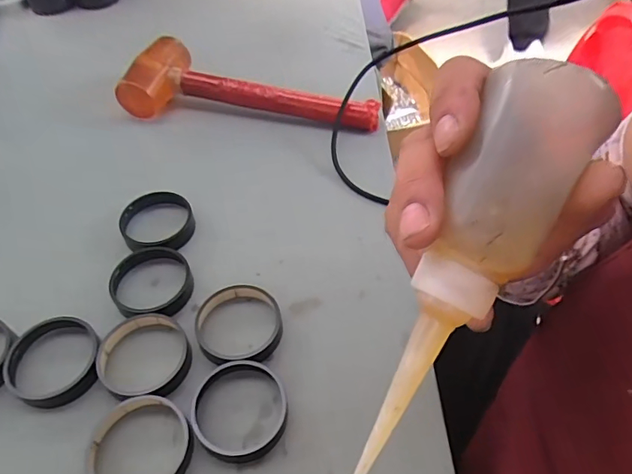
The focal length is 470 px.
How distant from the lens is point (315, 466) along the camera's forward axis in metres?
0.327

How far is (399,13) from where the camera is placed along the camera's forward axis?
180.1cm

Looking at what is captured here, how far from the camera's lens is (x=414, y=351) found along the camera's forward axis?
0.175 meters

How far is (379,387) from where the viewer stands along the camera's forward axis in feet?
1.161

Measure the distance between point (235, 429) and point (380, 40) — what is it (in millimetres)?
911

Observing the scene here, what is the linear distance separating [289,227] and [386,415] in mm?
304

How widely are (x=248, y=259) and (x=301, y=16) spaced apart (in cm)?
66.3

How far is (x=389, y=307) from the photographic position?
397mm

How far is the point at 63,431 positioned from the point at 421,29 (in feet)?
6.522

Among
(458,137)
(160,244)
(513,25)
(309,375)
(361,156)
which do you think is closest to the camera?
(458,137)

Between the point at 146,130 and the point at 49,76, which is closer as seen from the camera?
the point at 146,130

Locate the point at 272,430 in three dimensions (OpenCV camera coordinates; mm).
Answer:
(-31, 141, 344)

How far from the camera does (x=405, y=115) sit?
153.3cm

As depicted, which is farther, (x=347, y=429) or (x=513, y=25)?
(x=513, y=25)

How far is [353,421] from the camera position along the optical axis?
1.122ft

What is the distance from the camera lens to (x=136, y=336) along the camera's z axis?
39.1cm

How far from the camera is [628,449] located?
0.717 ft

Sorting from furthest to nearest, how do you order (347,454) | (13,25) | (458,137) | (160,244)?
(13,25) > (160,244) > (347,454) > (458,137)

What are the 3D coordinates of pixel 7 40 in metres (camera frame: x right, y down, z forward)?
(-0.493, -0.313, 0.753)

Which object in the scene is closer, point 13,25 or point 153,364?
point 153,364

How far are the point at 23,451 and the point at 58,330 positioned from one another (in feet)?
0.304

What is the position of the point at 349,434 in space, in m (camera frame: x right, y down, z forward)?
(0.024, 0.141, 0.336)
